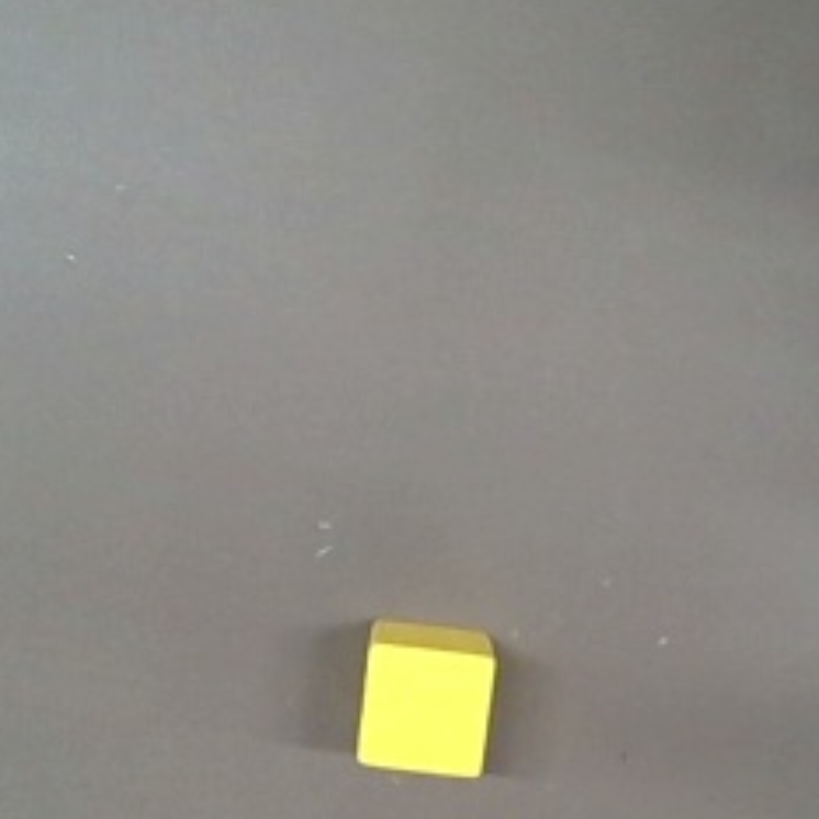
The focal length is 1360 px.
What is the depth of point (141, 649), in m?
0.573
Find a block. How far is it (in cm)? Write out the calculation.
Location: (432, 705)
Edge pixels: (418, 771), (437, 625)
Size in pixels = √((437 - 418)² + (771 - 625)²) = 147 px
Physical size ≈ 5.9 cm
Depth = focal length · physical size / size in pixels = 1360 · 5.9 / 147 = 54.6 cm
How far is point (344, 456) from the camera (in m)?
0.562
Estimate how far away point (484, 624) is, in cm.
57.3
